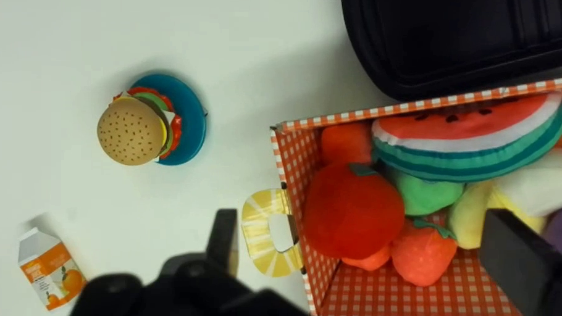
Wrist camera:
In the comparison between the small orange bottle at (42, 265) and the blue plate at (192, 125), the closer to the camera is the blue plate.
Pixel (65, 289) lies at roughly 56 cm from the camera.
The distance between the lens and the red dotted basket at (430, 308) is 38 cm.
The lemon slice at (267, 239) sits 37 cm from the camera.
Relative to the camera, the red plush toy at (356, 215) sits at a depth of 34 cm.
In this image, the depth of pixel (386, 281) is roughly 41 cm.
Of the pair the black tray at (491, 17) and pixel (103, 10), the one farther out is pixel (103, 10).
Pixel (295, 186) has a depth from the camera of 37 cm.
